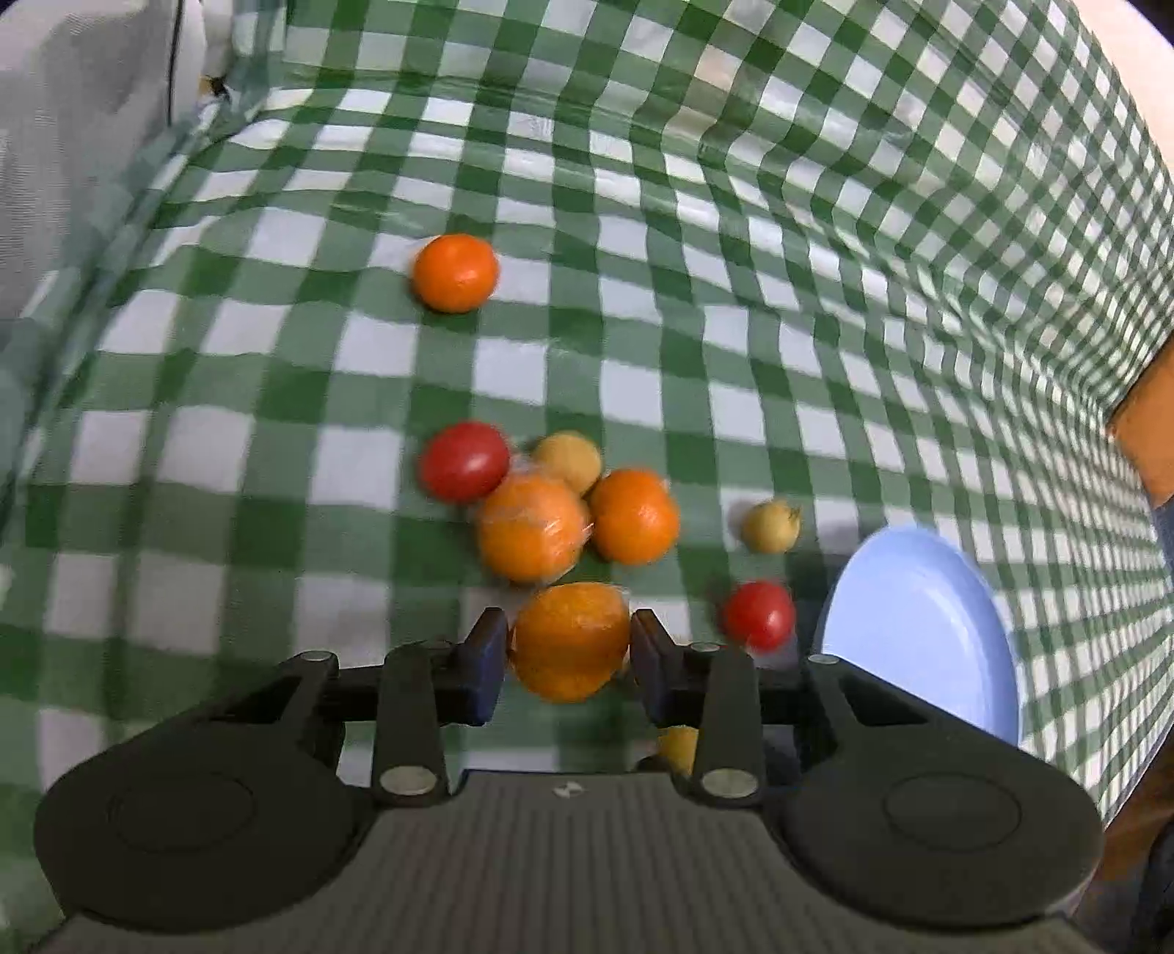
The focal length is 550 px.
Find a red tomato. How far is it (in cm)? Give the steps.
Pixel: (467, 459)
Endpoints: (422, 484), (505, 442)
Size in the image = sqrt((505 - 422)^2 + (484 - 442)^2) = 93 px
True size: about 3.5 cm
Distance = focal length * true size / size in the image = 550 * 3.5 / 93 = 20.7 cm
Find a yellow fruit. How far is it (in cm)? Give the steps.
Pixel: (564, 455)
Endpoints: (544, 438), (598, 478)
Size in the image = sqrt((598 - 544)^2 + (478 - 438)^2) = 67 px
True size: about 2.7 cm
Distance = focal length * true size / size in the image = 550 * 2.7 / 67 = 22.2 cm
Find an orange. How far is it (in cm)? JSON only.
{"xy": [454, 273], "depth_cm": 22.6}
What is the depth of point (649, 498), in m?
0.21
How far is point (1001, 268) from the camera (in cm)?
46.9
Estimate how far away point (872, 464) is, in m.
0.31
